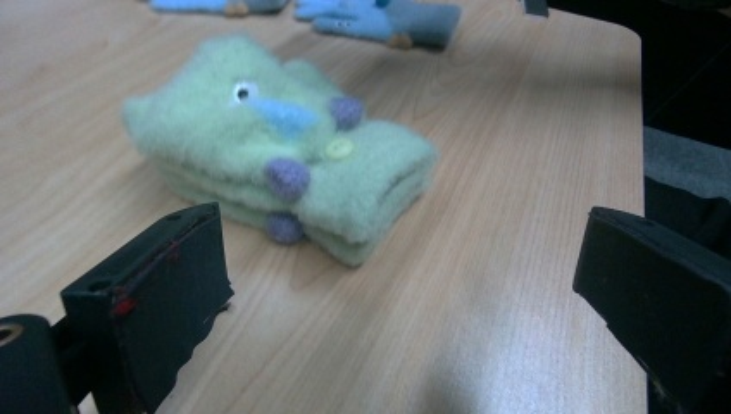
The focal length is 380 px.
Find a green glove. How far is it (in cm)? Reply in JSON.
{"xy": [259, 147], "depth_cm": 14.1}
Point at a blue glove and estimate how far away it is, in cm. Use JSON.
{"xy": [388, 18], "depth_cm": 28.8}
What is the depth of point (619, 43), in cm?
31.9
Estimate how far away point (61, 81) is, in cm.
22.5
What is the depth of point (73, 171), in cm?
17.7
